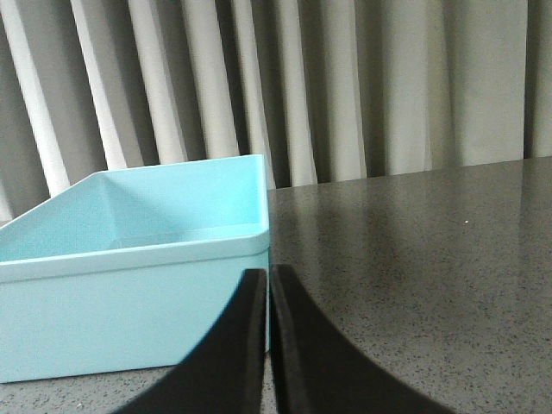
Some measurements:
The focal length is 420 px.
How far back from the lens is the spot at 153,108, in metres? 0.747
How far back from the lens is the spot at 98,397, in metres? 0.300
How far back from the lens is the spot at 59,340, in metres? 0.308
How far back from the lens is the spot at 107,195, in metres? 0.595
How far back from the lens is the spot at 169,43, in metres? 0.729
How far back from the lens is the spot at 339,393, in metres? 0.063
